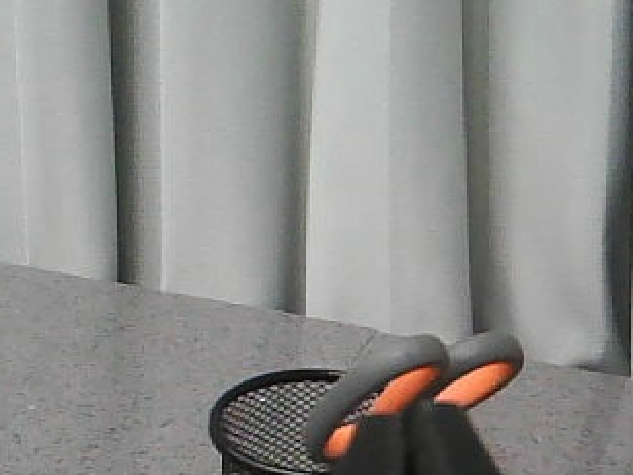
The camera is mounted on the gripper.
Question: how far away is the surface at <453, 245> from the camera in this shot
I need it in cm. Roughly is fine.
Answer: 72 centimetres

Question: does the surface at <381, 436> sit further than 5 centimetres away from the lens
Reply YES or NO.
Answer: YES

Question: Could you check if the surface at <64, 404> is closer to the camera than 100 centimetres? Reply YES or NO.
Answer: YES

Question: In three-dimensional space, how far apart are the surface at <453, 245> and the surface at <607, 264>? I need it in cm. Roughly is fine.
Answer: 11 centimetres

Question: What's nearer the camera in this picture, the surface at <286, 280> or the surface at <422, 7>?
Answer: the surface at <422, 7>

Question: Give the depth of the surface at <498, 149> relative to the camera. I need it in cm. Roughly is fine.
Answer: 73 centimetres

